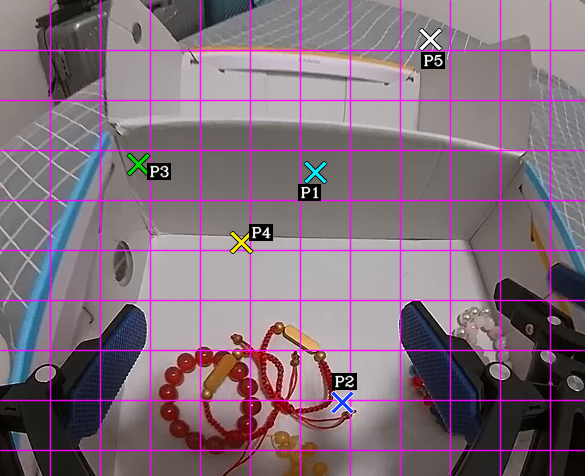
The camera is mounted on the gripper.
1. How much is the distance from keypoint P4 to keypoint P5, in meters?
Approximately 0.94 m
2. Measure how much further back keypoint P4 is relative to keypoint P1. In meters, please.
Approximately 0.05 m
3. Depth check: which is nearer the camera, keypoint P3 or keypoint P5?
Keypoint P3
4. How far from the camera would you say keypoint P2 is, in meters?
Approximately 0.20 m
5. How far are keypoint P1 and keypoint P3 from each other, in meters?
Approximately 0.13 m
